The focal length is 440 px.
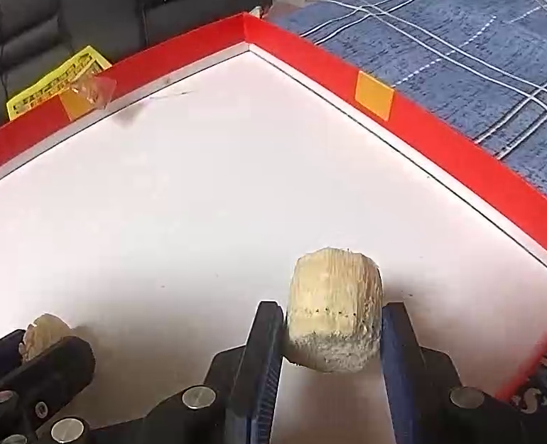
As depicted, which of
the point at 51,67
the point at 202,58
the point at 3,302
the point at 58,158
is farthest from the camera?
the point at 51,67

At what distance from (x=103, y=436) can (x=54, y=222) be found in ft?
0.530

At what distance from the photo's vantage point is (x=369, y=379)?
0.457ft

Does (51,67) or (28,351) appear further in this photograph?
(51,67)

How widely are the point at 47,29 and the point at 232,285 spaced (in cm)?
102.6

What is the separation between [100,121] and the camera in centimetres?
25.8

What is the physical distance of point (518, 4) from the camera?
0.303 meters

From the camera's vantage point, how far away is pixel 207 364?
0.151 meters

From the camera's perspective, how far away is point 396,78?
0.840 ft

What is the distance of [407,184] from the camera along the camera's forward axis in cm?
19.3

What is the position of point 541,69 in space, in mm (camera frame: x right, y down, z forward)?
(178, -104, 241)

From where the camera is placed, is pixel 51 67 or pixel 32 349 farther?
pixel 51 67

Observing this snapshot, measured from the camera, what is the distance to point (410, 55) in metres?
0.270

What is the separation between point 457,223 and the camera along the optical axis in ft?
0.573

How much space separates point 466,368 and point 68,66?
0.955 metres

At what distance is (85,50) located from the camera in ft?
2.800

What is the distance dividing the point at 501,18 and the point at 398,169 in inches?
8.06

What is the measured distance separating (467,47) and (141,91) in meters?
0.225

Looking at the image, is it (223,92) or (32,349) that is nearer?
(32,349)

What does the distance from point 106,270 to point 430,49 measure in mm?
246

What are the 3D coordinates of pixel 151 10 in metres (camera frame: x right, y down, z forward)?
(-0.305, -0.500, 0.934)

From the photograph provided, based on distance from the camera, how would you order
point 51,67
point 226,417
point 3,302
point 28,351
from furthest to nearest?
1. point 51,67
2. point 3,302
3. point 28,351
4. point 226,417

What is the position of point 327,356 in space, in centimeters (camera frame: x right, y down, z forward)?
(1.4, 3.6, 11.2)
